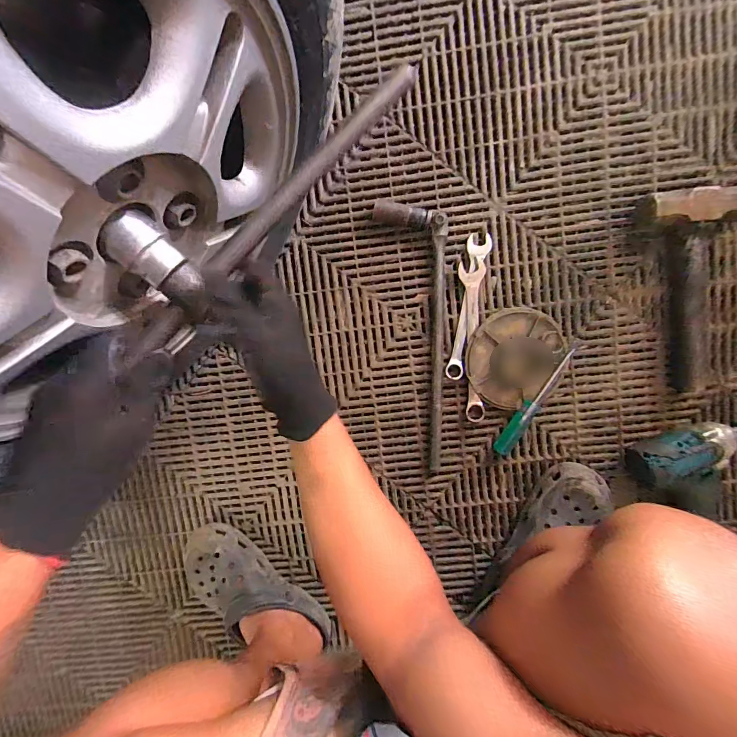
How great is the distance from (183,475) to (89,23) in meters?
0.53

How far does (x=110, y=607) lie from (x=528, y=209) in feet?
2.87

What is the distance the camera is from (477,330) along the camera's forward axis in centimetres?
53.9

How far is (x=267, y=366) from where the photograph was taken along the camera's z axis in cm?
31.4

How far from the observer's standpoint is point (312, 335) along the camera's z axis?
1.875 feet

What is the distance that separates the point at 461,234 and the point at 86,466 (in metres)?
0.50

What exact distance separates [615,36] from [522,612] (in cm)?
65.8

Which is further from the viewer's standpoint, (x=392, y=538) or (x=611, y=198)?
(x=611, y=198)

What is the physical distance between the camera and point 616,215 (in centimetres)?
51.7

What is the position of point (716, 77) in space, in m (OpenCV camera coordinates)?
(0.432, -0.362, 0.482)

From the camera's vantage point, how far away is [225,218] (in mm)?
359

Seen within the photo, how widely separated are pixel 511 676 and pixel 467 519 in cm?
34.5

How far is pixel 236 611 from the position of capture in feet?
1.78

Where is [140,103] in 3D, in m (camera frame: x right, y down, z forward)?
(-0.139, -0.162, 0.236)

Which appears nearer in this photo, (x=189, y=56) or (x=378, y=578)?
(x=189, y=56)

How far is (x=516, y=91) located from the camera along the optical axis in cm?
50.8

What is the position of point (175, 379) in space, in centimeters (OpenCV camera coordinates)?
(-28.9, 1.6, 58.0)

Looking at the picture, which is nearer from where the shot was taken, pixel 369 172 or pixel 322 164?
pixel 322 164

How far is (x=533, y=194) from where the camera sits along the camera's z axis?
1.738 ft

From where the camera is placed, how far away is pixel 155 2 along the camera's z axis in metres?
0.22

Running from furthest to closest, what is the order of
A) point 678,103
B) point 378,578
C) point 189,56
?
point 678,103, point 378,578, point 189,56

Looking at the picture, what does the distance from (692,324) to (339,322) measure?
1.600 feet

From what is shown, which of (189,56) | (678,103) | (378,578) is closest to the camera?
(189,56)
